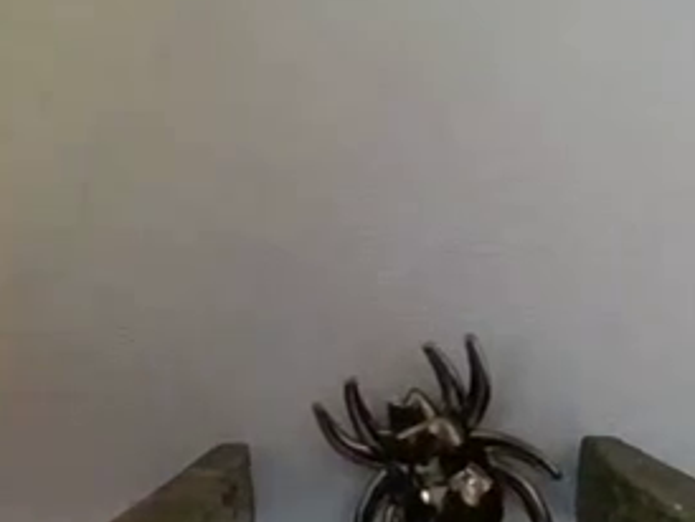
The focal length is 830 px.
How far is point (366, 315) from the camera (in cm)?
10.3
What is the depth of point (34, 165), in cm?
10.2
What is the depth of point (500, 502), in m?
0.104
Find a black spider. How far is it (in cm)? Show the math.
Position in the image: (442, 482)
Edges: (357, 506), (519, 438)
Apparent size = √((519 − 357)² + (506 − 438)²) = 176 px
True size ≈ 2.2 cm
Depth = focal length × true size ÷ apparent size = 830 × 2.2 ÷ 176 = 10.4 cm
